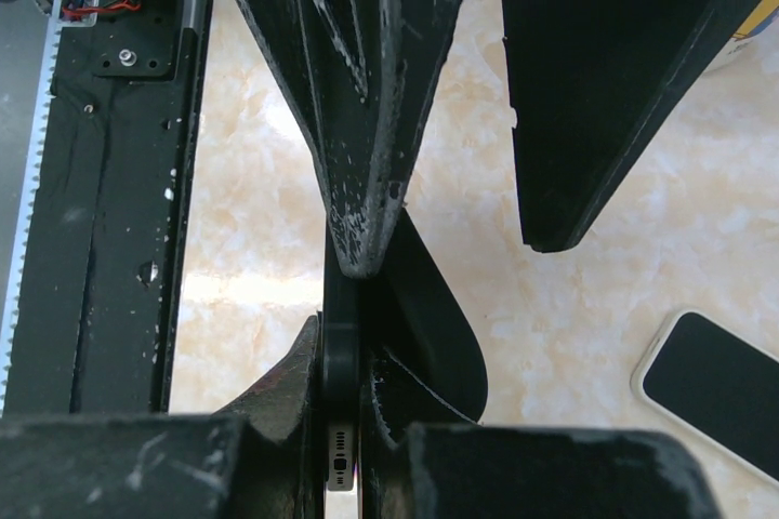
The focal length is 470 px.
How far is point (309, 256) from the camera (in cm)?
36.2
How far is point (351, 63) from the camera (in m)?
0.077
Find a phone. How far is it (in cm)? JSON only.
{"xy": [728, 389], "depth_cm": 31.5}
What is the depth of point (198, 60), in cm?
39.9
